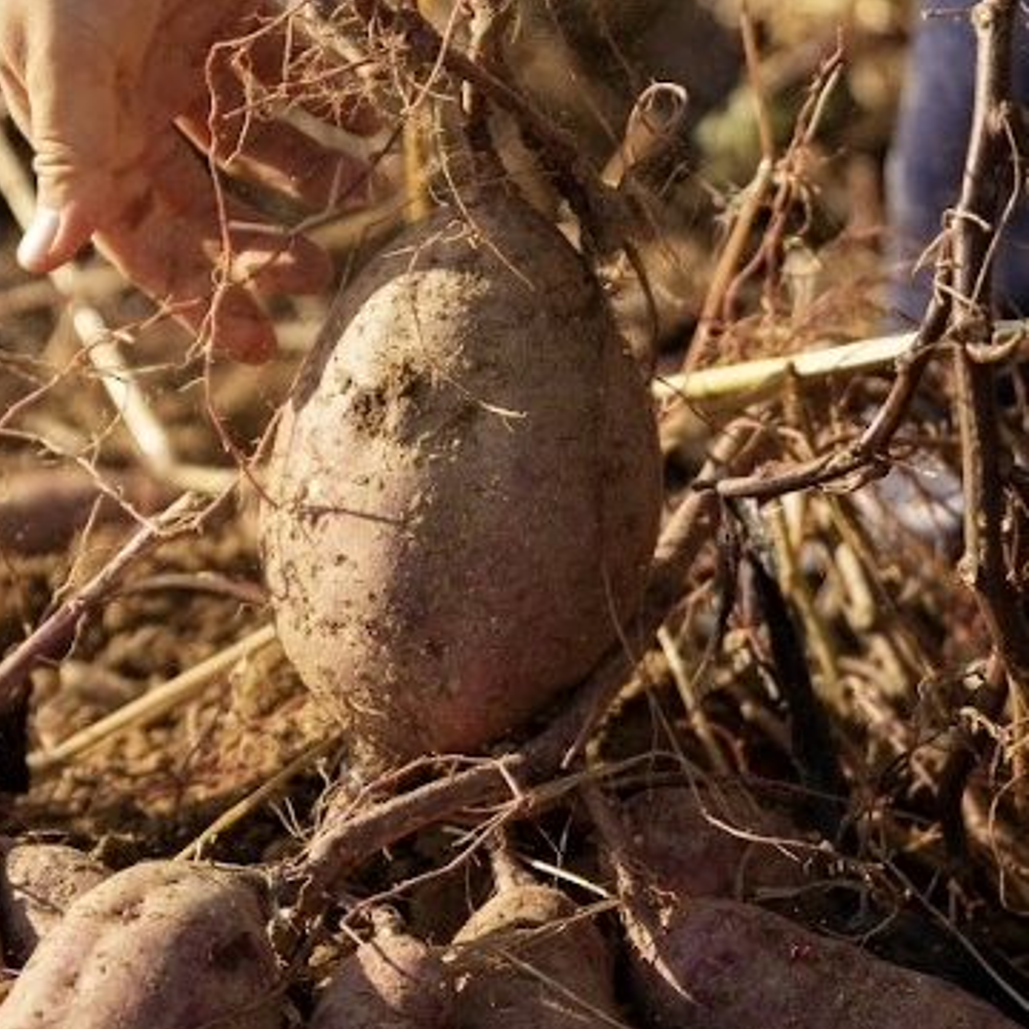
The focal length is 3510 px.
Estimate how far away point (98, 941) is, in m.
0.77
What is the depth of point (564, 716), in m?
0.83
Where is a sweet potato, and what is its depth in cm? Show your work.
Location: (461, 484)
Edge pixels: (415, 753), (507, 192)
Size in the image = √((507 − 415)² + (753 − 192)²) = 568 px
Actual size ≈ 13.4 cm
Depth = focal length × actual size ÷ size in the image = 3510 × 13.4 ÷ 568 = 82.8 cm
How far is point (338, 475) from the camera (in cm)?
83.3
